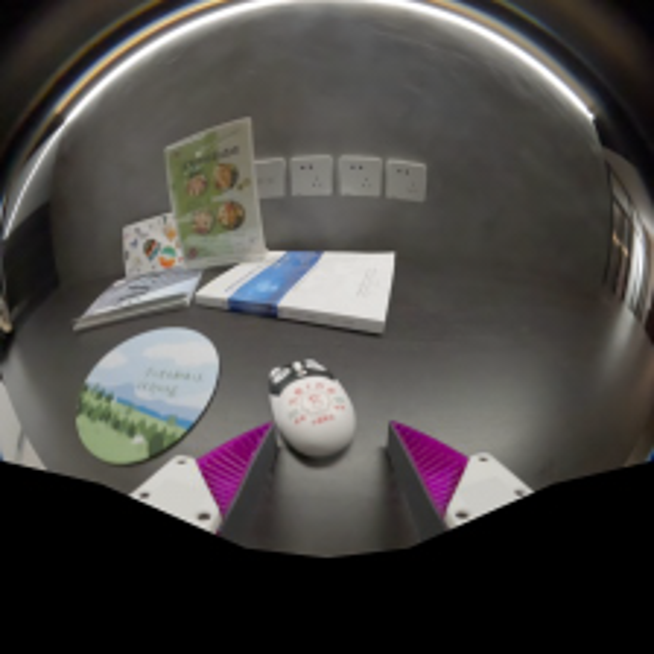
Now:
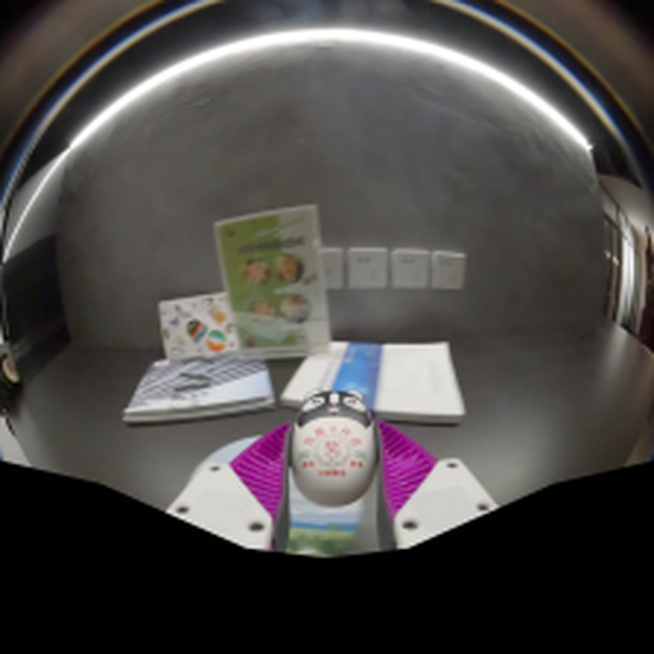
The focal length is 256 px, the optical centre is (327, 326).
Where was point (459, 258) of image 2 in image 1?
[419, 168]
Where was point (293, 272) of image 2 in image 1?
[228, 180]
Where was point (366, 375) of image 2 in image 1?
[289, 276]
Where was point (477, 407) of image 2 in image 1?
[416, 322]
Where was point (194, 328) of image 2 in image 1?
[149, 247]
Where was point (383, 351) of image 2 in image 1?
[320, 259]
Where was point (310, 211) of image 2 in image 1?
[246, 123]
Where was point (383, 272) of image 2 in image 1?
[329, 180]
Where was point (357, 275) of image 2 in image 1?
[300, 183]
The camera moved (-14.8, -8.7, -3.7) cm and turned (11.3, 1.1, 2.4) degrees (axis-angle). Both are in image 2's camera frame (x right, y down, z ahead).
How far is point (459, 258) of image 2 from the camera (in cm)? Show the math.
In image 1: (419, 168)
Lens distortion: too large to triangulate
Estimated depth ~ 55.4 cm
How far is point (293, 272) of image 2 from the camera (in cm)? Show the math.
In image 1: (228, 180)
Lens distortion: too large to triangulate
Estimated depth ~ 50.1 cm
